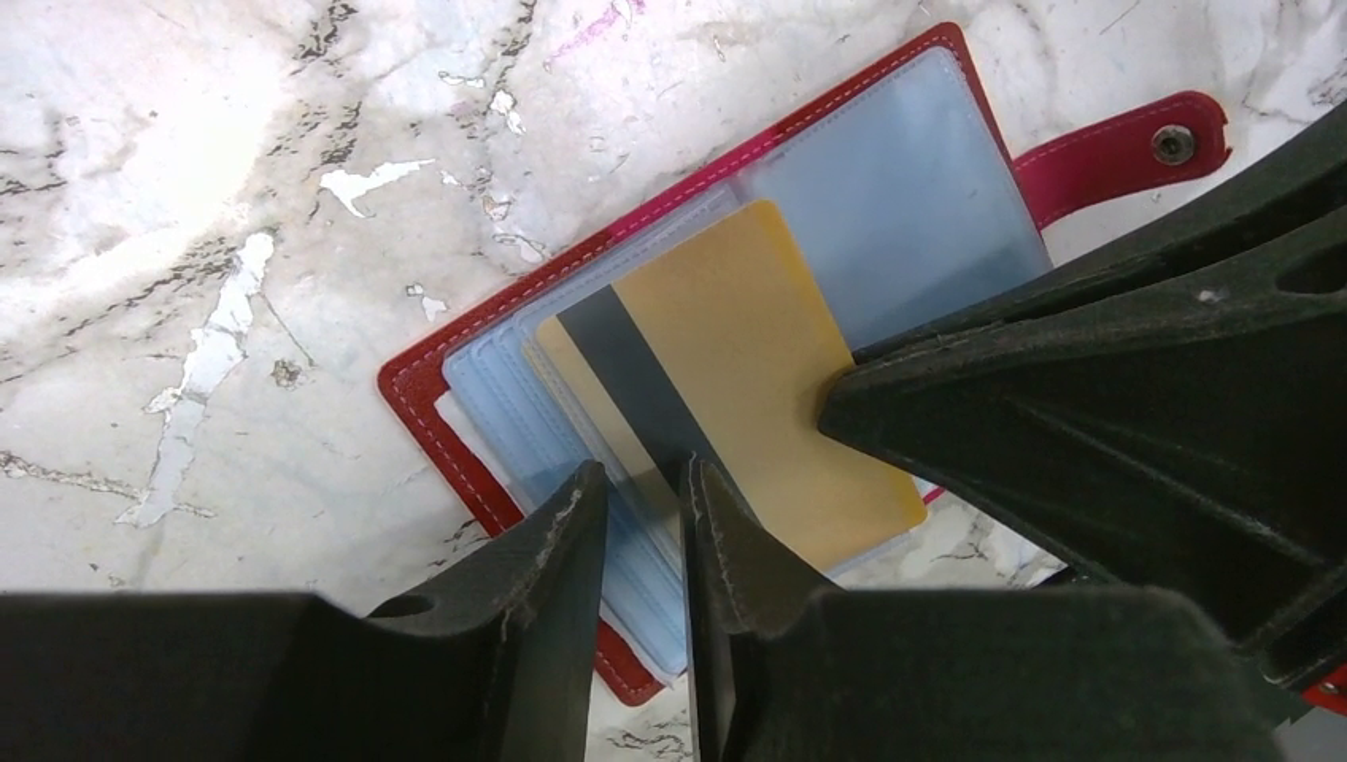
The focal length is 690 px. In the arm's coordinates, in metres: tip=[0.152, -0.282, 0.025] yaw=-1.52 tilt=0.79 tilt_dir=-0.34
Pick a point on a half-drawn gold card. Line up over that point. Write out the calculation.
Half-drawn gold card: pixel (699, 353)
Going straight down, the gripper lands at: (645, 475)
Error right in the image ≈ 0.009 m
Error up in the image ≈ 0.027 m
Image right, in the arm's axes = (cos(yaw), sin(yaw)) = (cos(-1.52), sin(-1.52)) = (0.051, -0.999)
Image up, in the arm's axes = (-sin(yaw), cos(yaw)) = (0.999, 0.051)
Move = error right × image right + error up × image up = 0.009 × (0.051, -0.999) + 0.027 × (0.999, 0.051) = (0.027, -0.008) m
Target = tip + move = (0.152, -0.282) + (0.027, -0.008) = (0.179, -0.290) m
Distance to move = √(0.027² + (-0.008)²) = 0.028 m
Lined up to begin with (within 0.02 m)? 0.028 ≥ 0.02, so no
